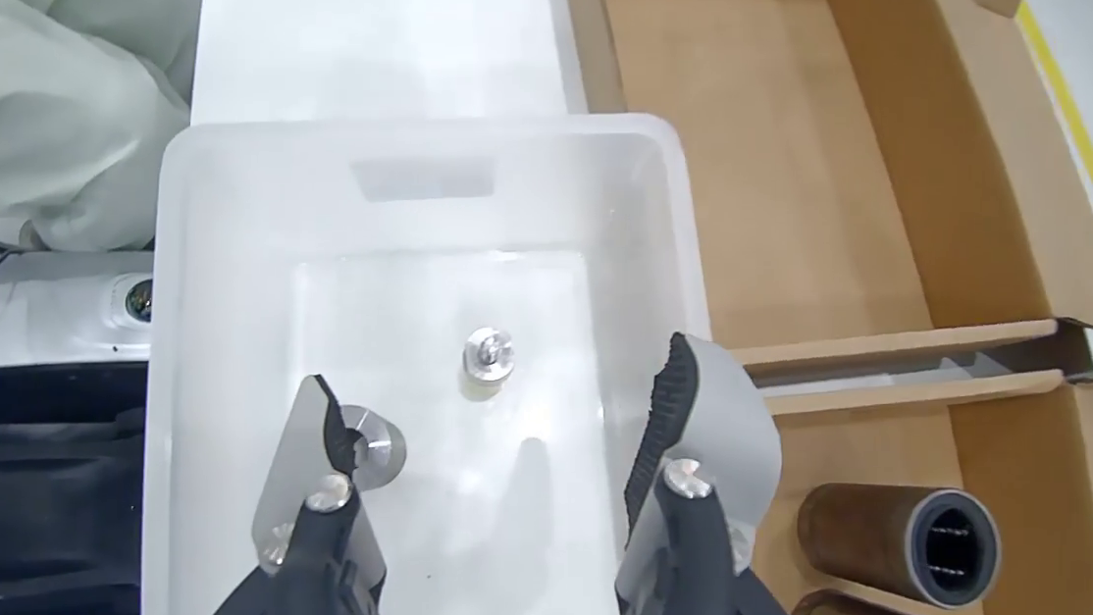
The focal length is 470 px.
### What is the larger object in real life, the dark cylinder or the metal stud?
dark cylinder

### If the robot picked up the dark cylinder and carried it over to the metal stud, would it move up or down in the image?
up

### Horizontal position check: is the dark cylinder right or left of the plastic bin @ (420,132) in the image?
right

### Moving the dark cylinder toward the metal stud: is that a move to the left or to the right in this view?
left

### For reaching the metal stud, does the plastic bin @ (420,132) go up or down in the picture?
down

